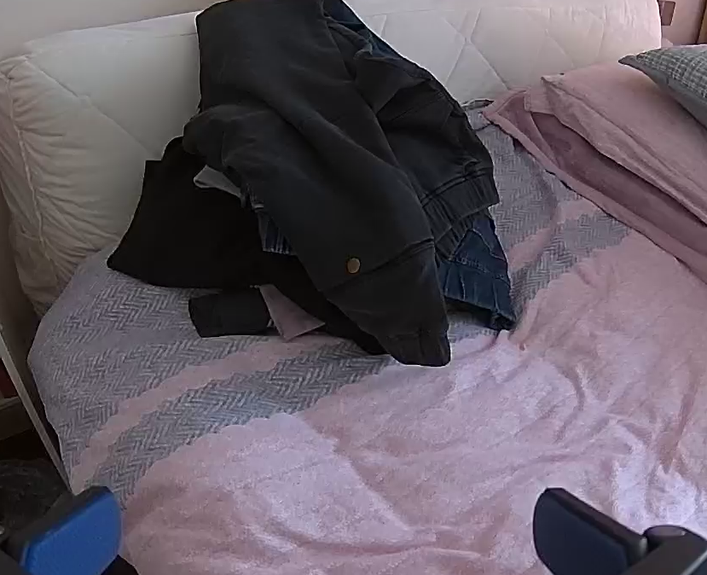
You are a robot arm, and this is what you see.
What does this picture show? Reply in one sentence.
A pile of dark clothes lies on a bed with a pink and grey cover, with pillows nearby and two gripper jaws at the bottom edge.
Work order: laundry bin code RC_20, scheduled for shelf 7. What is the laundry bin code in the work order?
The laundry bin code is RC_20.
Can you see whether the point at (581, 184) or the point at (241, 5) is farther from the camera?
The farther one is the point at (581, 184).
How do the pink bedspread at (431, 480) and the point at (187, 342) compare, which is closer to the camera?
The pink bedspread at (431, 480), by the look of it.
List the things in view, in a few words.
Dark clothes, bed cover, pillows, white cushioned headboard, gripper jaws
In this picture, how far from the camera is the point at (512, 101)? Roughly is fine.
I'd estimate 109 centimetres.
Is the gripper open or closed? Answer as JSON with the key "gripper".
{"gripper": "open"}
